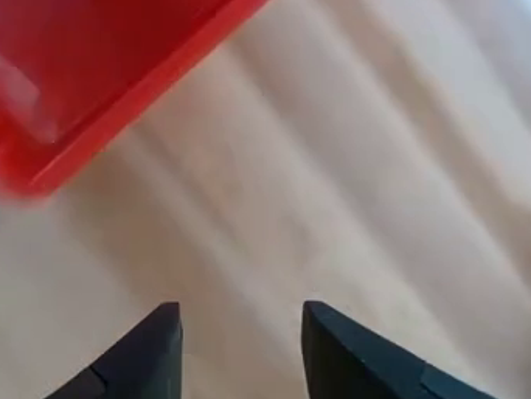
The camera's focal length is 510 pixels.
1. right of the claw: the red basket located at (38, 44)?
No
2. Given the wrist camera frame, should the end effector be moved up or down to point directly at the red basket?
Up
3. How far in the gripper's pointing direction does the red basket lie beyond the fingertips? (in millimetres)
107 millimeters
